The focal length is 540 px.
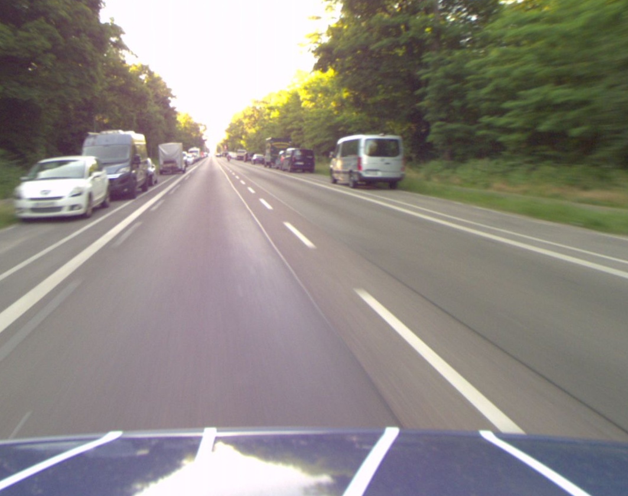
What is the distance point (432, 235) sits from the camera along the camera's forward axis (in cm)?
1161

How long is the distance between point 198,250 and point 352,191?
14.5m

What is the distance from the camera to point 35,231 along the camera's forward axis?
11.7 m

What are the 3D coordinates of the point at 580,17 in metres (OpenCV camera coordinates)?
(8.37, -7.51, 18.34)

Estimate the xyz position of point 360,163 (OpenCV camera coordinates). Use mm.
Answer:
(1759, -3570, 22985)

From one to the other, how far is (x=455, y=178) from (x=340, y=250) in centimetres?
2047

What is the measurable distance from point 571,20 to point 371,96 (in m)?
17.1

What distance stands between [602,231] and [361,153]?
11.2 m

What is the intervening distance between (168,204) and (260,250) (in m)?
8.66

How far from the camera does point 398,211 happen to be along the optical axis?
1611 cm

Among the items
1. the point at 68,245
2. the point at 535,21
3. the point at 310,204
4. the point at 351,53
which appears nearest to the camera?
the point at 68,245

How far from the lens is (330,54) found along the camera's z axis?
3448 centimetres

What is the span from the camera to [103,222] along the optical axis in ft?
42.3

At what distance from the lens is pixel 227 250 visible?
30.0 ft

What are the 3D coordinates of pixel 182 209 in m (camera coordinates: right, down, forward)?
(-3.97, -1.12, 15.56)

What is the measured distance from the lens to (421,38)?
29553 mm

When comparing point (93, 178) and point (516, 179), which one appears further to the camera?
point (516, 179)

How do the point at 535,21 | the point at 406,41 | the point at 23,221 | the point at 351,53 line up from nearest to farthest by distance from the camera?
the point at 23,221
the point at 535,21
the point at 406,41
the point at 351,53

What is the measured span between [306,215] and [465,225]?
369 centimetres

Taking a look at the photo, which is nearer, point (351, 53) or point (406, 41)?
point (406, 41)

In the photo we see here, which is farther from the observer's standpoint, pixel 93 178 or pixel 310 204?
pixel 310 204

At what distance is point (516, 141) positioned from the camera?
25.7m

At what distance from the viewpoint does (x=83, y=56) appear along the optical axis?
87.5 feet
